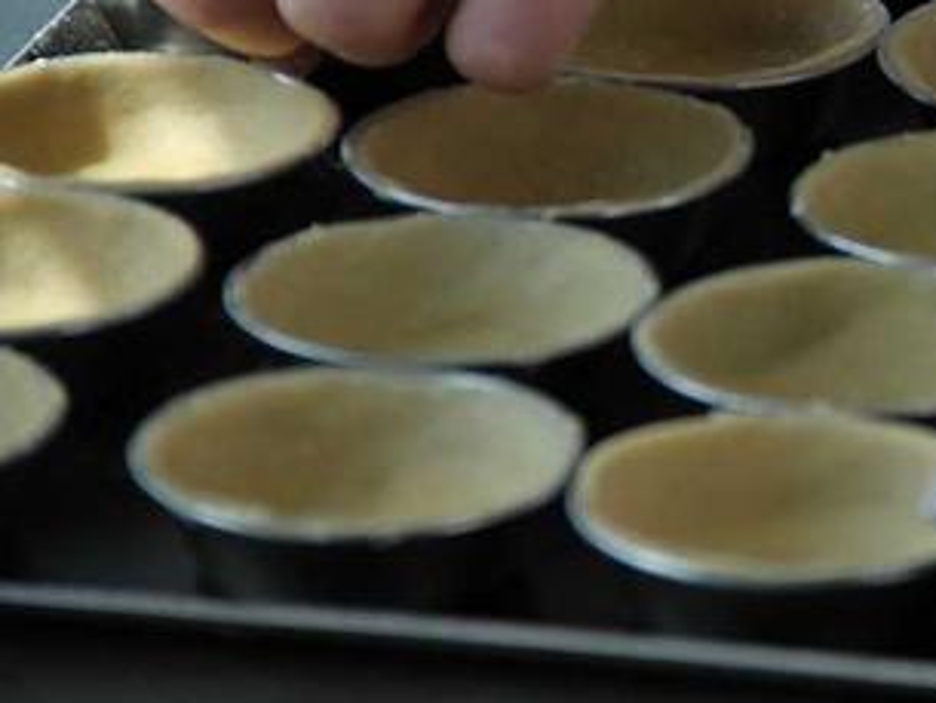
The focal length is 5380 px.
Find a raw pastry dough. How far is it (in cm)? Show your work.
Position in the image: (354, 452)
Edges: (133, 458), (581, 446)
Apparent size = sqrt((581 - 133)^2 + (458 - 446)^2) = 448 px
Physical size: about 7.6 cm
Distance = focal length * physical size / apparent size = 5380 * 7.6 / 448 = 91.3 cm
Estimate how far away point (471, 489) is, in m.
0.897
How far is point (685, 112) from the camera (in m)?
1.035
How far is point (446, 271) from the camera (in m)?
0.977
